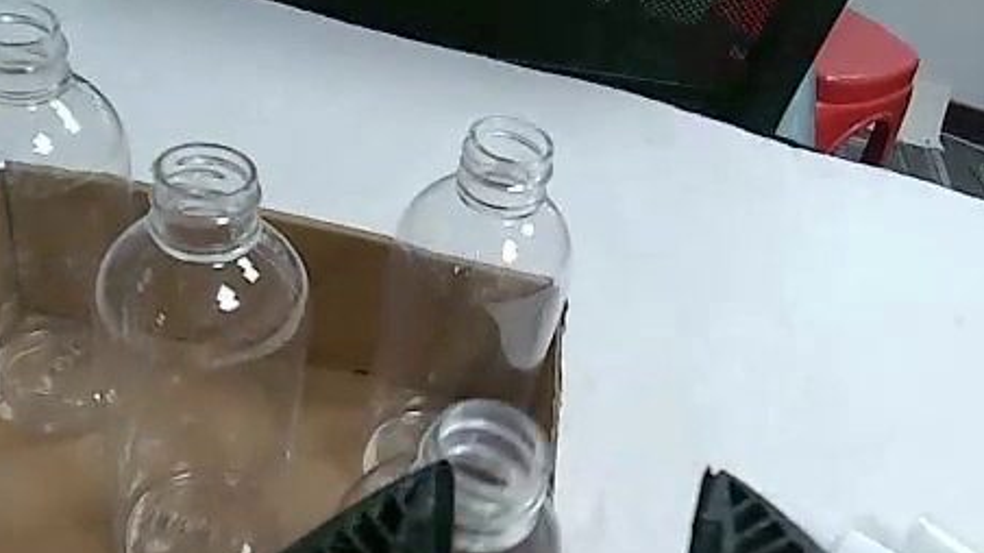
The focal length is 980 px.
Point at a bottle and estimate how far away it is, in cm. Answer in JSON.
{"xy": [18, 109], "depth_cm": 22.9}
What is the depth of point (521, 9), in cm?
67.3
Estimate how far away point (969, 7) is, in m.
1.954
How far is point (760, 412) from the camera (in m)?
0.373
